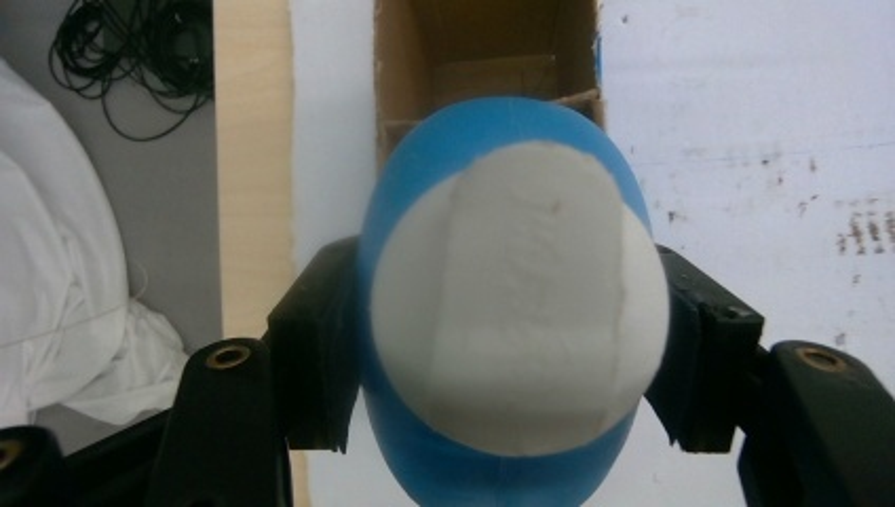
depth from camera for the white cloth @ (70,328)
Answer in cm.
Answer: 109.3
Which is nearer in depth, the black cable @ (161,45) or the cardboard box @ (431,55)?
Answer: cardboard box
